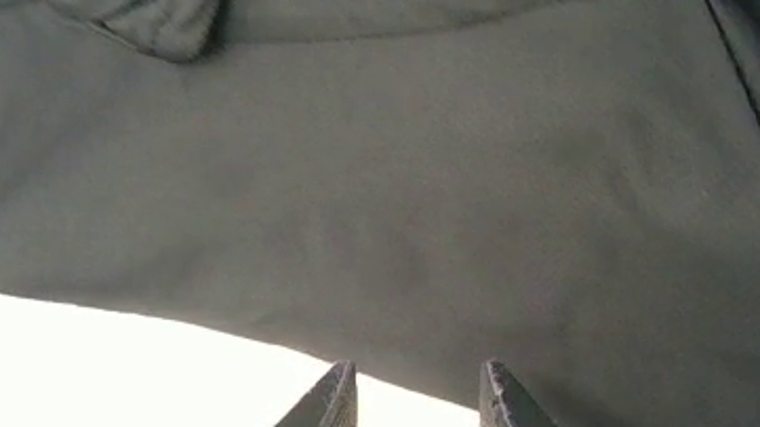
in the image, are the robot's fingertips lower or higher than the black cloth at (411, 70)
lower
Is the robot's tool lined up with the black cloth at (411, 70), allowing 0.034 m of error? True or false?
true
